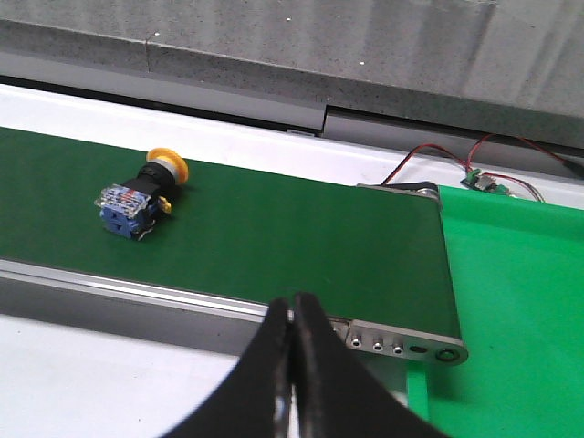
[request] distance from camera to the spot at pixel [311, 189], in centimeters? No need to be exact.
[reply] 41
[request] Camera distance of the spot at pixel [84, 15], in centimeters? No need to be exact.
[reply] 62
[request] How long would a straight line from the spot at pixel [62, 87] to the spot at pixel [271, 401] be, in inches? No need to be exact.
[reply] 25
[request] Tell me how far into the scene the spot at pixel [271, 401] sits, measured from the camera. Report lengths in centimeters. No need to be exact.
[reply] 7
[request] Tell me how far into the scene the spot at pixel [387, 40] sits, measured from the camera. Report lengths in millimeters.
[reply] 630
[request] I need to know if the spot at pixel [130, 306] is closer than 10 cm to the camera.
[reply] nope
